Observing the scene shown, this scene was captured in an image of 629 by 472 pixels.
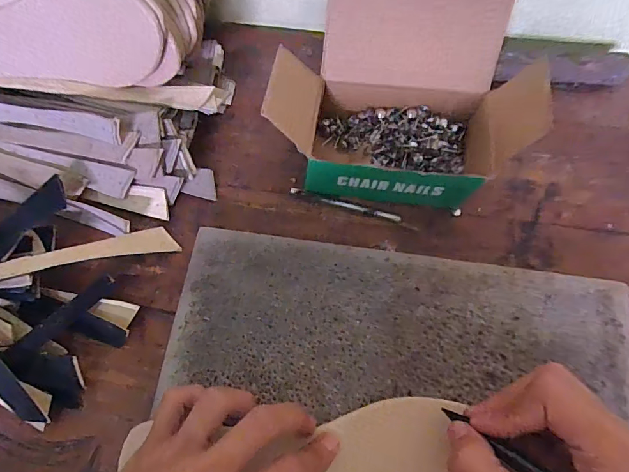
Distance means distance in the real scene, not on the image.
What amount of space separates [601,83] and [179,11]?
0.342 meters

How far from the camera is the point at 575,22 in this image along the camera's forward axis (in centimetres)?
37.7

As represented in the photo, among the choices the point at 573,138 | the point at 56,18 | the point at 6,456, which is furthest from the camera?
the point at 573,138

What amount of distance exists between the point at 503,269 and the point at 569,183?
3.96 inches

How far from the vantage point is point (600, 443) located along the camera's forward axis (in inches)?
7.47

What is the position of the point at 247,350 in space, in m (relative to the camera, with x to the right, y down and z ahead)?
(-0.045, 0.077, 0.264)

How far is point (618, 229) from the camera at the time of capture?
33.1 cm

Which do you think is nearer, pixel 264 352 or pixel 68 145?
pixel 264 352

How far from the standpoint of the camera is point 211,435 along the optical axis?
20.5 cm

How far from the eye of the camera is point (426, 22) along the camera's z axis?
299mm

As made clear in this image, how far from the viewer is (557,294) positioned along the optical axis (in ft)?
0.962

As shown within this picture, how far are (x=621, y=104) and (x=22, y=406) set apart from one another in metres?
0.501

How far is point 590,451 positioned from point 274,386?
0.527 ft

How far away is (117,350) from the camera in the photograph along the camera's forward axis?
0.271 m

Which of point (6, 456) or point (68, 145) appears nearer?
point (6, 456)

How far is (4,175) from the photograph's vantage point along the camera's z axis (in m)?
0.309

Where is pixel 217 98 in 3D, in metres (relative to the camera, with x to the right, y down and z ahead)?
(-0.078, -0.108, 0.324)

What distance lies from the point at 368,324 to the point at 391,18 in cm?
20.9

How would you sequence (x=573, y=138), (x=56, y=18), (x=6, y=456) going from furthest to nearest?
(x=573, y=138) > (x=56, y=18) > (x=6, y=456)

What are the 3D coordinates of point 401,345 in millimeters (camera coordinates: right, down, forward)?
(56, 73, 274)

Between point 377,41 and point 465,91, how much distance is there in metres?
0.074

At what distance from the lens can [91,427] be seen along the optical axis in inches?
9.96
